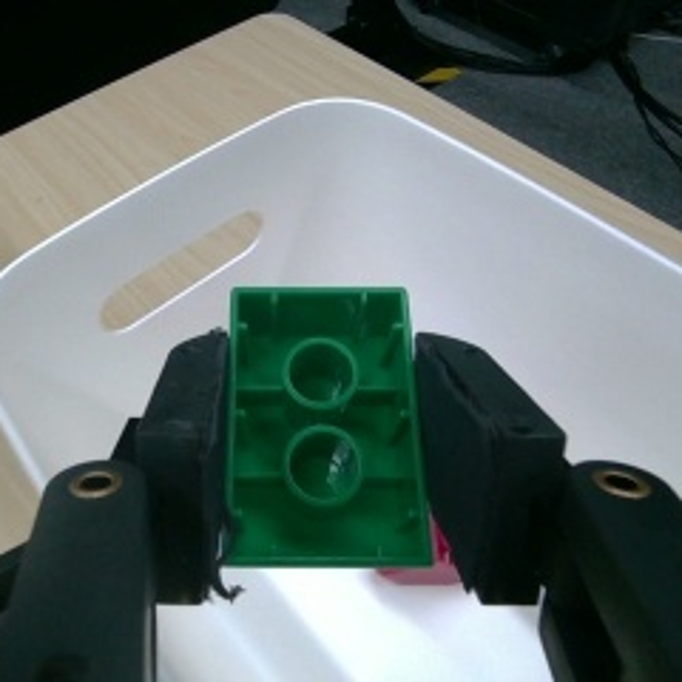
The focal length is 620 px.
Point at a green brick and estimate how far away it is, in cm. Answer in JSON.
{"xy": [322, 427], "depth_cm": 9.5}
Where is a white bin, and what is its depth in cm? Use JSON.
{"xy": [663, 328], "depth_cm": 20.1}
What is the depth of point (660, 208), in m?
1.285
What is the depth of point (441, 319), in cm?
28.5
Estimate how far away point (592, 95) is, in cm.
151.3
